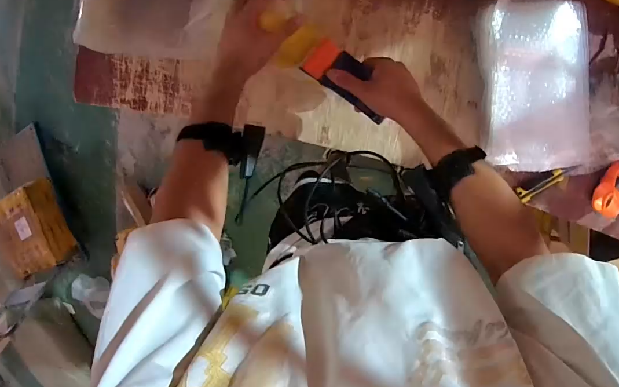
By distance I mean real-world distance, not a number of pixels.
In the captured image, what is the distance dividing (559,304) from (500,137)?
1.304 ft

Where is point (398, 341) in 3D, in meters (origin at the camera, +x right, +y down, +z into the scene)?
(0.066, 0.111, 0.247)

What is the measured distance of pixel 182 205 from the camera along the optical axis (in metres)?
0.37

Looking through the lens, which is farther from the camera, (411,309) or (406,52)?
(406,52)

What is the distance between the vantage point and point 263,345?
0.874 feet

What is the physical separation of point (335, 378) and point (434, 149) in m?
0.33

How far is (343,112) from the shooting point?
0.71m

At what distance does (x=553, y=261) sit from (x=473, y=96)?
443 mm

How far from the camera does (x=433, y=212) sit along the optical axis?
435 millimetres

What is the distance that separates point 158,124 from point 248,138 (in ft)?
3.96

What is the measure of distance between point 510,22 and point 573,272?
0.46 m

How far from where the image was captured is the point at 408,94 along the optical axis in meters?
0.47

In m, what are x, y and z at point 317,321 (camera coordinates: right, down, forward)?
(0.005, 0.113, 0.302)

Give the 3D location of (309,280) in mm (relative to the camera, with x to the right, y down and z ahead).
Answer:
(-1, 96, 387)

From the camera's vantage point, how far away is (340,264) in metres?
0.38

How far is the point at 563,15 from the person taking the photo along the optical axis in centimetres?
48.2

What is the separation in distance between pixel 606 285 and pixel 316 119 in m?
0.60

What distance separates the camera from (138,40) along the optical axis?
0.62 meters

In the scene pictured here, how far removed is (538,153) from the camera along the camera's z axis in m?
0.58
